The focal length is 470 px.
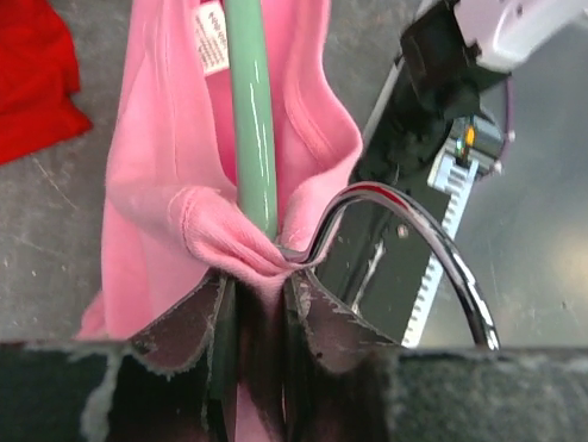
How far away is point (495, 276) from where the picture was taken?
1.571 feet

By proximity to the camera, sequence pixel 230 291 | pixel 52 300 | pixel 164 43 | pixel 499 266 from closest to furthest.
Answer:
pixel 230 291, pixel 164 43, pixel 52 300, pixel 499 266

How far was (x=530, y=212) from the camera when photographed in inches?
19.90

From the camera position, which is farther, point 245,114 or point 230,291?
point 245,114

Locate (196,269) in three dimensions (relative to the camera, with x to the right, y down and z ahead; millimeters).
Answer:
(-28, 14, 131)

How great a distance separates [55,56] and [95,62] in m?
0.040

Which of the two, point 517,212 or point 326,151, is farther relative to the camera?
point 517,212

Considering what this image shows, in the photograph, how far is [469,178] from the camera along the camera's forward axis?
50.6 centimetres

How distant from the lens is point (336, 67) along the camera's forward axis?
518mm

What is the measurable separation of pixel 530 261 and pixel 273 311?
44.7cm

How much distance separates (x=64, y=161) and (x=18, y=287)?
0.125 meters

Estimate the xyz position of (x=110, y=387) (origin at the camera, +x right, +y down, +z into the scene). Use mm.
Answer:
(-13, 12, 32)

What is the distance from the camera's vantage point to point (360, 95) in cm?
51.3

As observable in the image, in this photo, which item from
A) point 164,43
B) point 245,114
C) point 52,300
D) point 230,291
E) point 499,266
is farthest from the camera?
point 499,266

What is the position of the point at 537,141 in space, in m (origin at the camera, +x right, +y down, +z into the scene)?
(0.274, -0.090, 0.532)

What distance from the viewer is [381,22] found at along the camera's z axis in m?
0.546

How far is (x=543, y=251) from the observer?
495 mm

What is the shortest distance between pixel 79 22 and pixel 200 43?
40.5 centimetres

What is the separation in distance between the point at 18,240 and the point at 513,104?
54.5cm

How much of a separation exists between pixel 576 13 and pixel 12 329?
512 mm

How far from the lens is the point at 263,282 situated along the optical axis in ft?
0.379

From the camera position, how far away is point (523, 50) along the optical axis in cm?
35.8

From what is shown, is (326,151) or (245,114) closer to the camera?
(245,114)
